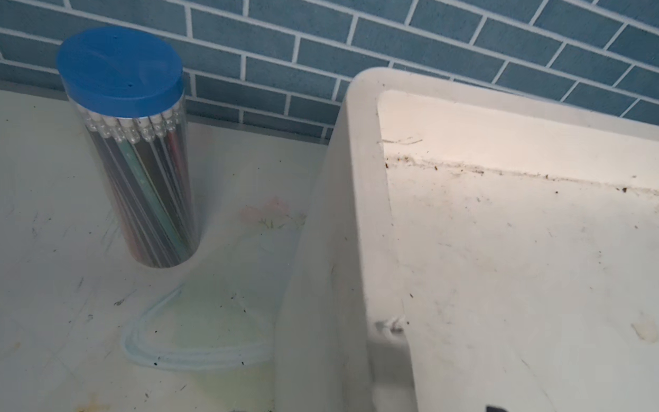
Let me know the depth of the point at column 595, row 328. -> 15.7 centimeters
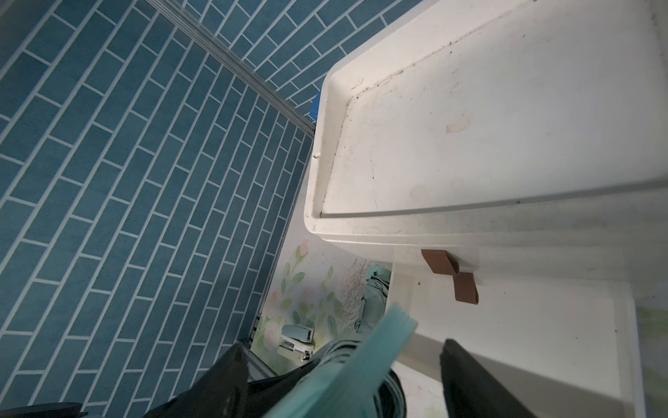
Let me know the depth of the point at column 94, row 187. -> 51.1 centimeters
